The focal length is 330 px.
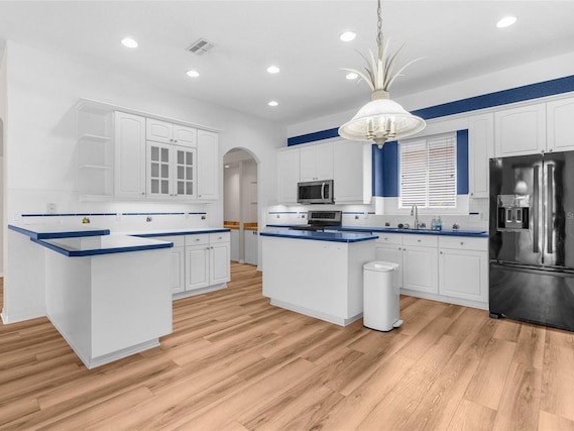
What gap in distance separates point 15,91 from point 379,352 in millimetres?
4614

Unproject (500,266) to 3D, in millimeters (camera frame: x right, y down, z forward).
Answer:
(2364, 568, 3720)

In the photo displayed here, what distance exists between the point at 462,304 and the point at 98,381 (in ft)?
13.2

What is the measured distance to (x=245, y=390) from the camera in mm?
2296

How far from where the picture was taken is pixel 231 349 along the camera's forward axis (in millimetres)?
2895

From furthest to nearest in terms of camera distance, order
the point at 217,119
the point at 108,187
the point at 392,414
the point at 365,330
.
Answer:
1. the point at 217,119
2. the point at 108,187
3. the point at 365,330
4. the point at 392,414

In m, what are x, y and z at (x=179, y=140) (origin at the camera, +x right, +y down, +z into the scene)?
(-1.54, -1.07, 4.70)

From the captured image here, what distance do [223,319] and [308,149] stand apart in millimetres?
3650

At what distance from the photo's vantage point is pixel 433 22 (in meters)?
3.27

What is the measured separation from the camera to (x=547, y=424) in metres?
1.99

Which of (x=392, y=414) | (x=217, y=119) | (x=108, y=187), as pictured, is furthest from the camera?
(x=217, y=119)

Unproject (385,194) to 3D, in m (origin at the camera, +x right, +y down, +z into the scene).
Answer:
(1.64, -0.35, 5.53)

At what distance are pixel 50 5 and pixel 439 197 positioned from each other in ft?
16.6

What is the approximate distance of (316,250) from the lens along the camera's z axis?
3.62 m

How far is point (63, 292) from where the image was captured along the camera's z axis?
3.10 metres

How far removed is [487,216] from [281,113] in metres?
3.76

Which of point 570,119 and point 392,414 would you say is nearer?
point 392,414

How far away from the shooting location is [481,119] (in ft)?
13.8

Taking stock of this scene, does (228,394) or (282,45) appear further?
(282,45)

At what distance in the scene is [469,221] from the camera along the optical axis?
180 inches

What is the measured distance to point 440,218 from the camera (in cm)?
485

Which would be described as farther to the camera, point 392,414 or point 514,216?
point 514,216

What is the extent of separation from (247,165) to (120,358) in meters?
5.56
